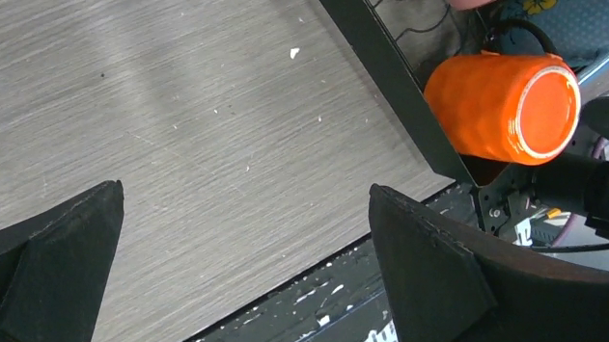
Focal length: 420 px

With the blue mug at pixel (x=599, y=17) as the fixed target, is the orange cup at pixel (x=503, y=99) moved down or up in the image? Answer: up
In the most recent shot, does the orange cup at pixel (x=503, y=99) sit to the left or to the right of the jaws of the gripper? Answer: right
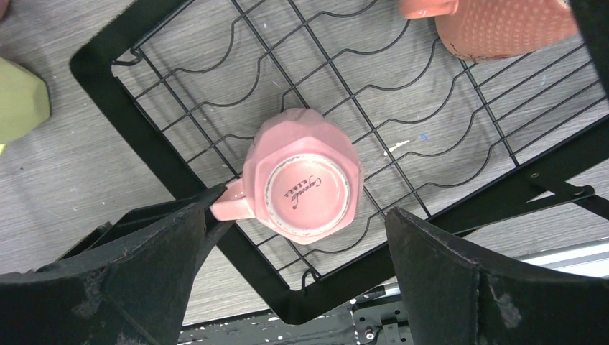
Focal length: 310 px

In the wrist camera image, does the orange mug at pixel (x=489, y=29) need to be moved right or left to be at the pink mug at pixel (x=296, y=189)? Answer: left
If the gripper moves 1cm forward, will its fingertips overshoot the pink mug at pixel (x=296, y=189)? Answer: No.
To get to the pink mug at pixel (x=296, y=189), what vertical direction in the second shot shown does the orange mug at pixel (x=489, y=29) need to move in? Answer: down
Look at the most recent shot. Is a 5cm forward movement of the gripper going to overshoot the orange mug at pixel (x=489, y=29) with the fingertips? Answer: No.
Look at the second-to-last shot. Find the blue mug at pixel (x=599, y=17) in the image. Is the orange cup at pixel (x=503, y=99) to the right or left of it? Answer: left
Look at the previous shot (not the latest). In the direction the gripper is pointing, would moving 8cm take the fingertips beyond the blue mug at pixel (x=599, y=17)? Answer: No.
